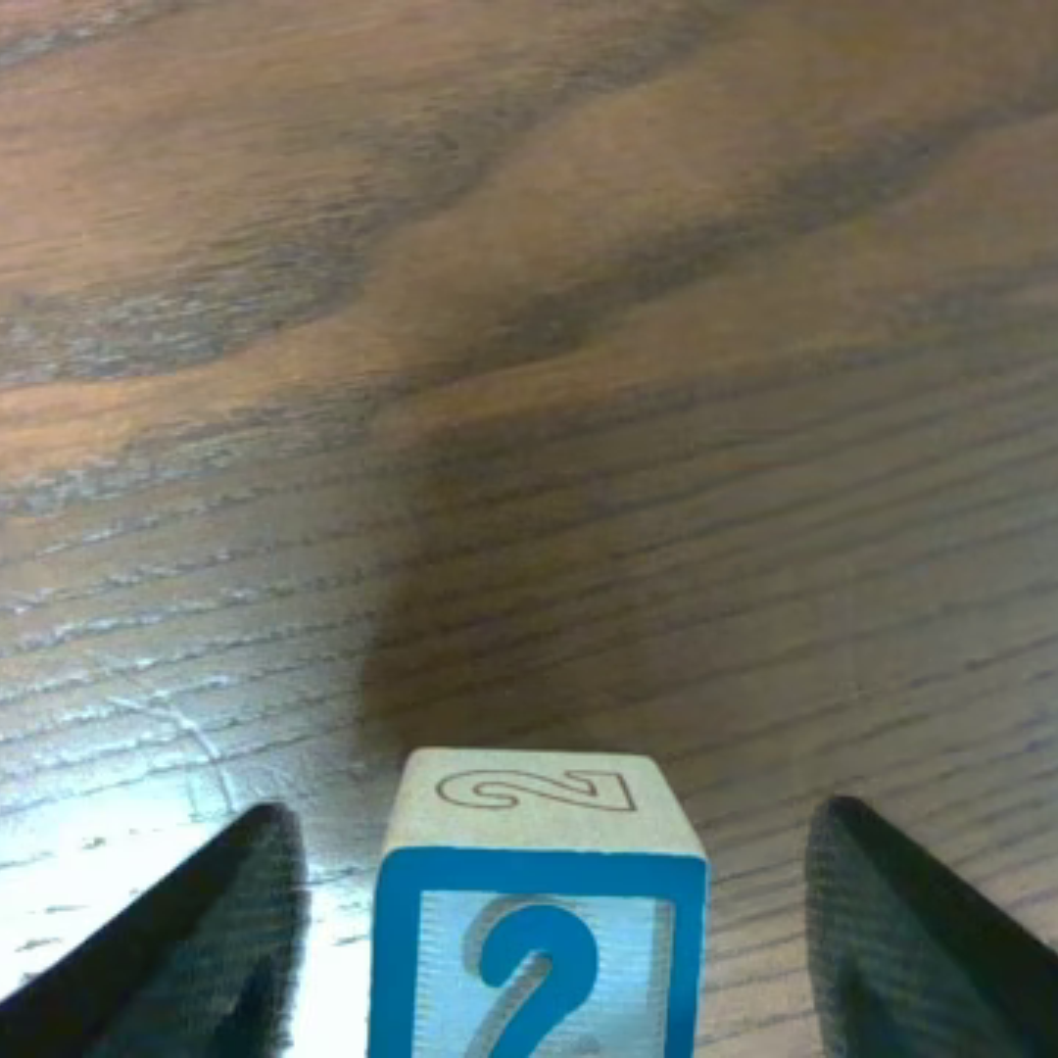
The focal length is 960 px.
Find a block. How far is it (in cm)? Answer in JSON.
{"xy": [542, 880], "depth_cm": 8.3}
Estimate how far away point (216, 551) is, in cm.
11.0
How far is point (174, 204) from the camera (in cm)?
10.8
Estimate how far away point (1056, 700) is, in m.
0.12
